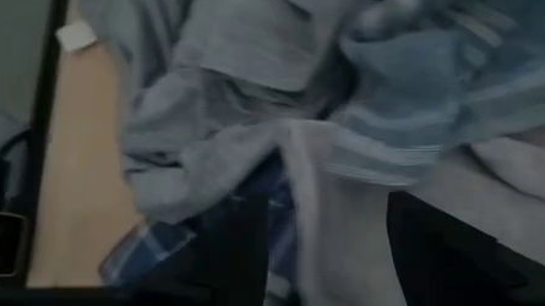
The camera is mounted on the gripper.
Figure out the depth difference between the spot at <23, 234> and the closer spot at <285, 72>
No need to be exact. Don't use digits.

Twelve centimetres

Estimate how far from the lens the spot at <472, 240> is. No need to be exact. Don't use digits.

Seven centimetres

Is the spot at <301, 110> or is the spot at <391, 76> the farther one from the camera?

The spot at <301, 110>

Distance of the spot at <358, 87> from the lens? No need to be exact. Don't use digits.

Eighteen centimetres

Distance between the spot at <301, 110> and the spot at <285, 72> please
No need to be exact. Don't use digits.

Two centimetres

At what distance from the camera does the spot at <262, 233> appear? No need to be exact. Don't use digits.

Nine centimetres

